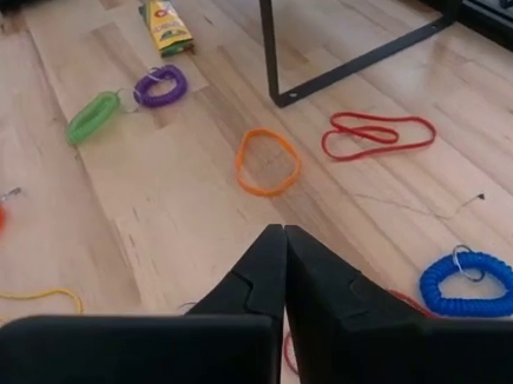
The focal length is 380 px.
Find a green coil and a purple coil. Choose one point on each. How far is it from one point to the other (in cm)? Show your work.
Green coil: at (97, 113), depth: about 35.1 cm
Purple coil: at (168, 72), depth: about 38.0 cm
Offset across the image: about 7.5 cm
Depth offset = 38.0 - 35.1 = 2.9 cm
Distance = sqrt(offset across the image^2 + depth offset^2) = sqrt(7.5^2 + 2.9^2) = 8.0 cm
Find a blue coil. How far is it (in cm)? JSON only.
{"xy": [504, 306], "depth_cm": 21.7}
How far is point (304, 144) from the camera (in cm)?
31.5
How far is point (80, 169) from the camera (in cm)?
32.3
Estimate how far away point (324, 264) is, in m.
0.079
